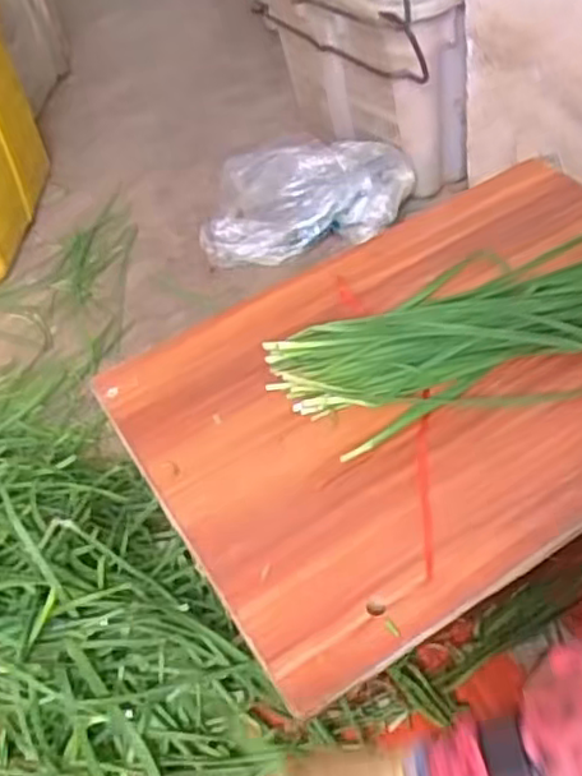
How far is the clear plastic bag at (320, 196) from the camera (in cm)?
132.4
